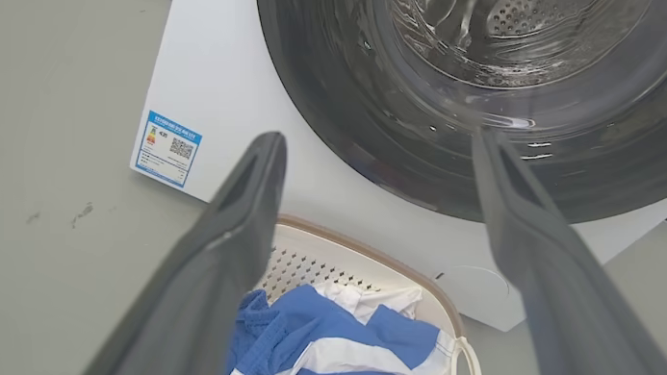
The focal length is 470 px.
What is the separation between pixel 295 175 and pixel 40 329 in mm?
305

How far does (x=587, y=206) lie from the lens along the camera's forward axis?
48.0 cm

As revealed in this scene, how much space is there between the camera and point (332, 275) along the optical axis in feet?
2.031

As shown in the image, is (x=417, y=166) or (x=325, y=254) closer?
(x=417, y=166)

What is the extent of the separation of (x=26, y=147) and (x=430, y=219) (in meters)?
0.538

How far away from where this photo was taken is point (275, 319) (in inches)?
20.60

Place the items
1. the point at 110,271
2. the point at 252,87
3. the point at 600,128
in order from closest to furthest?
the point at 600,128
the point at 252,87
the point at 110,271

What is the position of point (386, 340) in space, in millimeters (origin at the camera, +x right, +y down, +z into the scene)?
(61, 173, 564)

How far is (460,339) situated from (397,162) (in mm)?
221

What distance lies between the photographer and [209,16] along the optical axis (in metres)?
0.482

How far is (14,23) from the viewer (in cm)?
79.3

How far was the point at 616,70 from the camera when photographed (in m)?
0.444

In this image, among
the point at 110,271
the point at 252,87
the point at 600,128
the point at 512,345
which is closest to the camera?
the point at 600,128

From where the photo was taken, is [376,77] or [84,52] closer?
[376,77]

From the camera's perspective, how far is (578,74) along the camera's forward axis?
1.529 feet

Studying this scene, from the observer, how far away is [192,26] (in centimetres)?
49.3

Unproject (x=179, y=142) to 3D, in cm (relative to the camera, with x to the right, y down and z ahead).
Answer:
(-19.1, -5.8, 61.8)

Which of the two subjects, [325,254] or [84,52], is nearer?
[325,254]

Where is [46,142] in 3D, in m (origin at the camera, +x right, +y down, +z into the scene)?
(-0.385, -0.063, 0.684)

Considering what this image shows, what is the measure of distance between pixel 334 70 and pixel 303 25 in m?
0.054

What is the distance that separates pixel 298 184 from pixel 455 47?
0.260 meters

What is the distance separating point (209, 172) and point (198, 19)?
21.8cm

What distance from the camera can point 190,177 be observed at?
658mm
